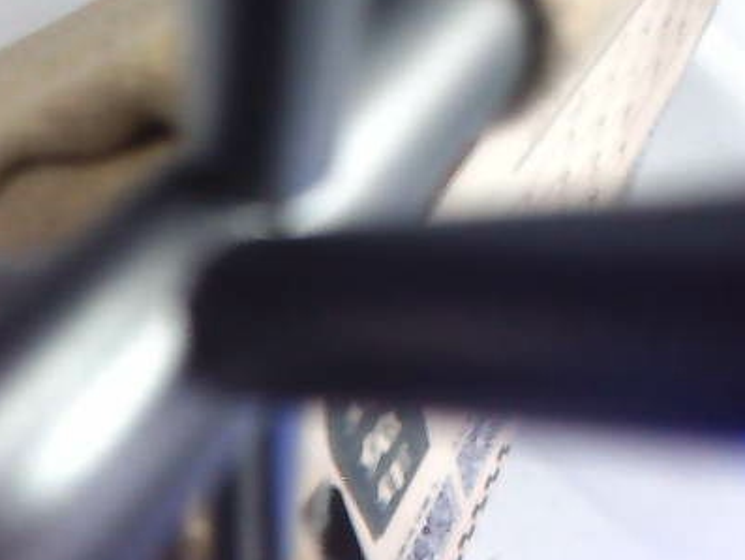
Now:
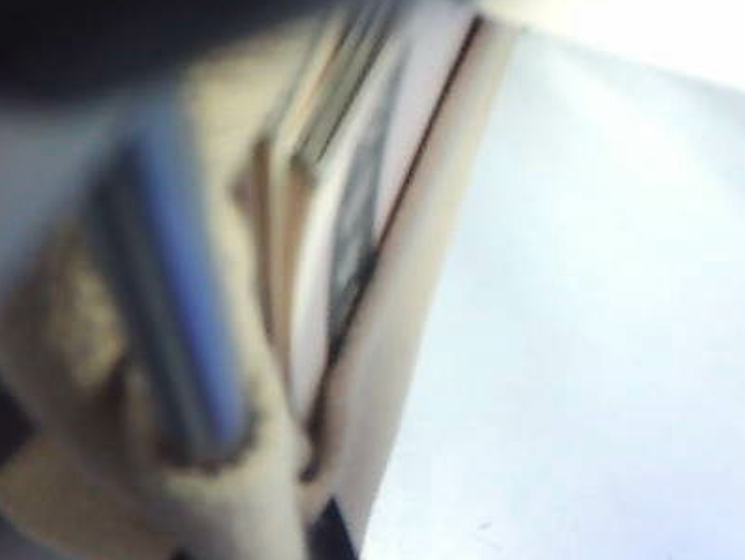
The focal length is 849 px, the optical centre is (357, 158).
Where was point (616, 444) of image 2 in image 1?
[629, 493]
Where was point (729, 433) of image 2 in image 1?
[733, 485]
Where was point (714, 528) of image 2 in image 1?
out of view
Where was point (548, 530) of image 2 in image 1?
out of view
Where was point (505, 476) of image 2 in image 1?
[527, 521]
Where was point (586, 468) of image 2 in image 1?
[601, 516]
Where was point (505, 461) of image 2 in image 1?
[527, 507]
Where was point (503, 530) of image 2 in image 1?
out of view
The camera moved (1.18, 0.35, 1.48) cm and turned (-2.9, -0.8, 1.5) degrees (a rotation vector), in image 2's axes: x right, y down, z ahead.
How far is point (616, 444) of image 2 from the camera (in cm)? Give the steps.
Same point in image 1: (629, 493)
Lens distortion: small
Without the rotation = (629, 493) rotated by (2.9, 0.8, -1.5) degrees = (645, 438)
Shift in x = 645 - 616 = 29 px
Pixels from centre = 645 - 357 = 288 px
Depth = (focal length · move right - pixels from centre · move ahead) / shift = (849 · 1.18 - 288 · 1.48) / 29 = (1001.82 - 426.24) / 29 = 575.58 / 29 = 19.8 cm
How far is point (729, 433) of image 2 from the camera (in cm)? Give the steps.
Same point in image 1: (733, 485)
Lens distortion: small
Without the rotation = (733, 485) rotated by (2.9, 0.8, -1.5) degrees = (748, 429)
Shift in x = 748 - 729 = 19 px
Pixels from centre = 748 - 357 = 391 px
Depth = (focal length · move right - pixels from centre · move ahead) / shift = (849 · 1.18 - 391 · 1.48) / 19 = (1001.82 - 578.68) / 19 = 423.14 / 19 = 22.3 cm
